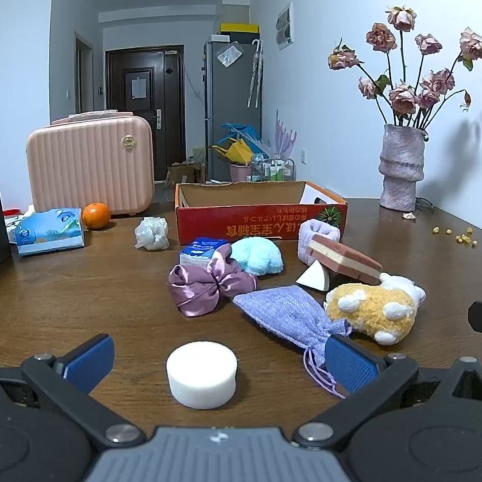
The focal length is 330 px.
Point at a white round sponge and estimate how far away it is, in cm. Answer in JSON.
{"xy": [201, 374], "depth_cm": 25.7}
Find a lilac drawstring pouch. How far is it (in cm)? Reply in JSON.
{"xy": [282, 313], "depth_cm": 33.3}
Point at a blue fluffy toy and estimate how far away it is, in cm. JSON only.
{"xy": [258, 257], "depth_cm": 47.8}
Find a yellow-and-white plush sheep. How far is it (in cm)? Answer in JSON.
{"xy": [375, 306], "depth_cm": 31.8}
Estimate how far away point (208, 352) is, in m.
0.282
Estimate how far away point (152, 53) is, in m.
4.188
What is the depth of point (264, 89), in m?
2.959
